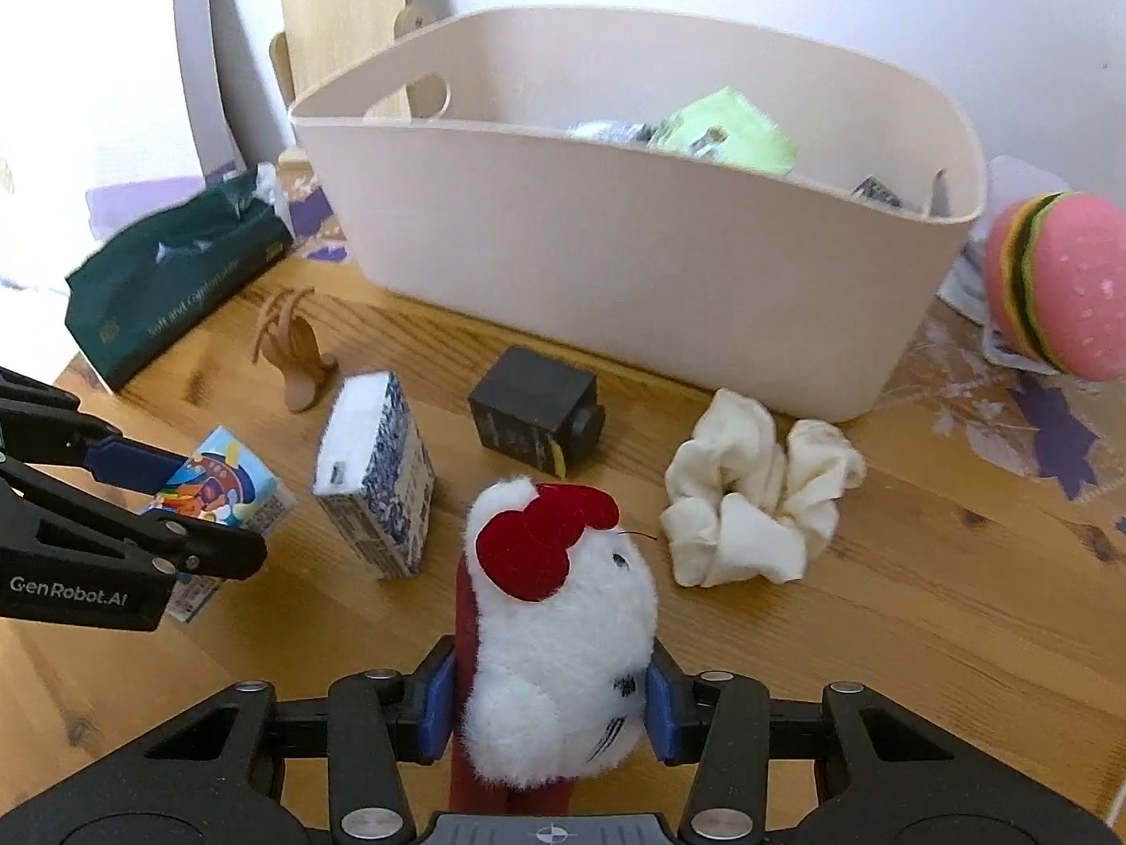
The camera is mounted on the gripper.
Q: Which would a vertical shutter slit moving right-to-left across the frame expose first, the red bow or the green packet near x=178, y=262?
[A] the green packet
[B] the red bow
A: B
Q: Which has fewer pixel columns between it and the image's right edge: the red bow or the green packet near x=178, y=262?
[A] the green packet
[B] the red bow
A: B
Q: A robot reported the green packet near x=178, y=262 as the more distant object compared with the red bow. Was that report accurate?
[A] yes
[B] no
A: A
